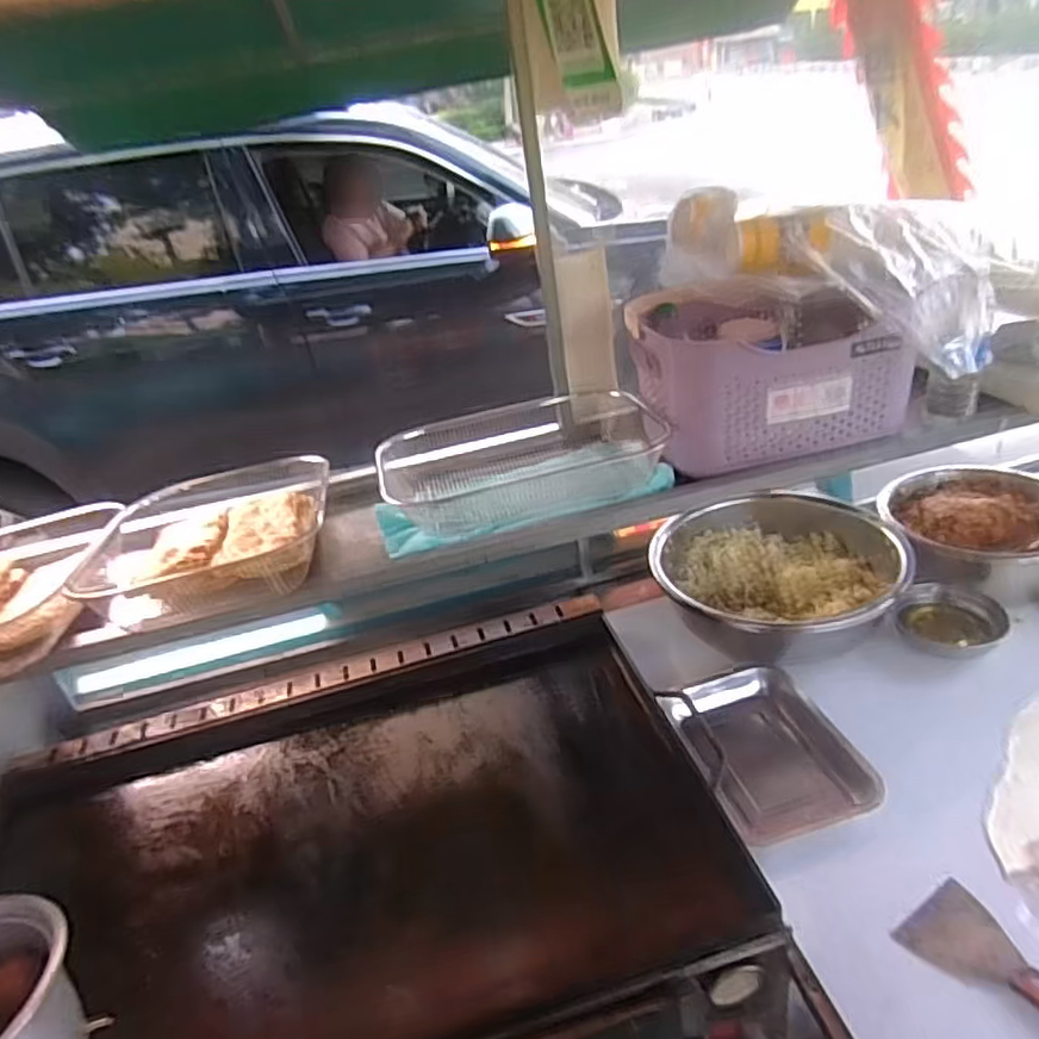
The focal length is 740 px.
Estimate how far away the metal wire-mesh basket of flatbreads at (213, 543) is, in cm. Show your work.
Edges: (66, 581), (325, 516)
Actual span ≈ 33.6 cm
Span in pixels = √((325 − 66)² + (581 − 516)²) = 267 px
Distance = focal length × actual span / span in pixels = 740 × 33.6 / 267 = 93.1 cm
